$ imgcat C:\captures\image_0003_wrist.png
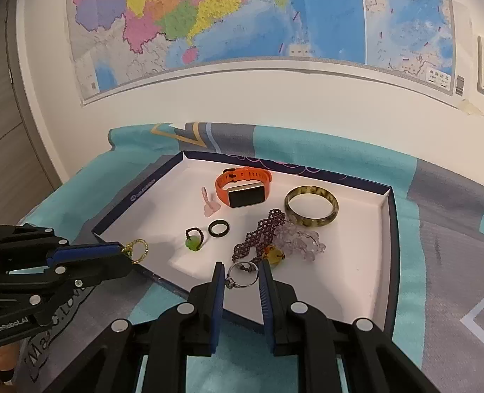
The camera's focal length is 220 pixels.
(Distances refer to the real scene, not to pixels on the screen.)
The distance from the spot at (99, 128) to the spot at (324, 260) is 72.0cm.
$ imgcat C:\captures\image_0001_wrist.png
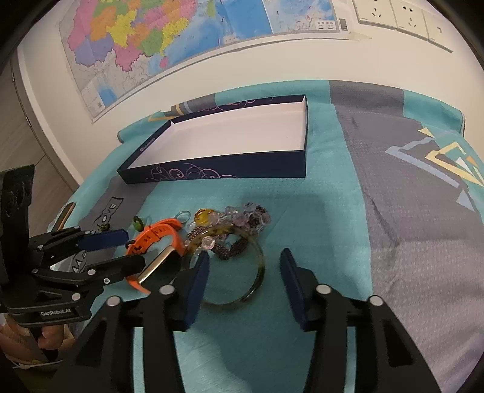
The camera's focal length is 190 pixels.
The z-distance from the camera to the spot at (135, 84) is 39.2cm.
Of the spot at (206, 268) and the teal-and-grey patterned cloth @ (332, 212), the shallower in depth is the spot at (206, 268).
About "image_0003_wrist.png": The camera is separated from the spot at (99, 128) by 56.7cm.
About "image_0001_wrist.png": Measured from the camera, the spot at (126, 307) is 6.3cm away.
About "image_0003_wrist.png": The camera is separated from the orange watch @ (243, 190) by 23.4cm.
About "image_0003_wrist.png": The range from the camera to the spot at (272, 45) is 25.0cm.
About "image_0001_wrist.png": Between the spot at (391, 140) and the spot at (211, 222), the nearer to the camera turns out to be the spot at (211, 222).
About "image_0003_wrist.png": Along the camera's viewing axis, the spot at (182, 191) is 28.7cm out.
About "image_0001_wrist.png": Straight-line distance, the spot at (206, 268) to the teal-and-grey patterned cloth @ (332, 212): 10.6cm.
